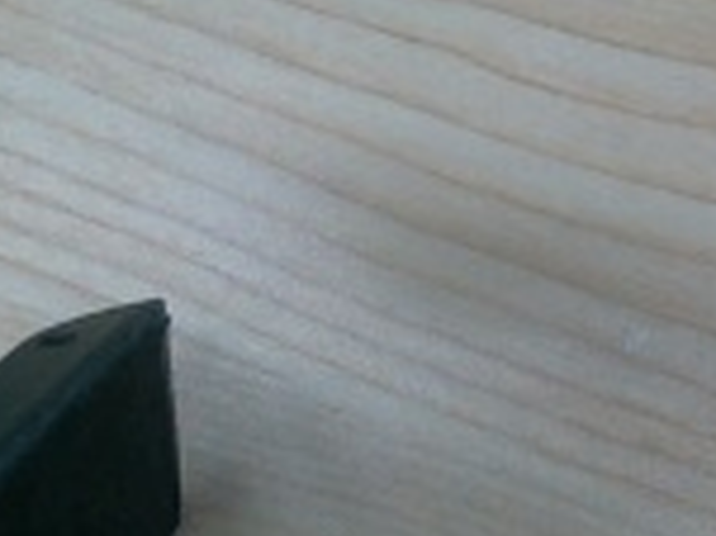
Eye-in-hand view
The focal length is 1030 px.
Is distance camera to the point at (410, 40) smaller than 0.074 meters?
no
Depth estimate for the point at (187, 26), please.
The distance between the lens and the point at (187, 26) is 0.138 meters.
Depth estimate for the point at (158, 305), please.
The point at (158, 305) lies at roughly 0.087 meters from the camera.
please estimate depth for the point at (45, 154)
The distance from the camera to the point at (45, 154) comes out to 0.130 meters.
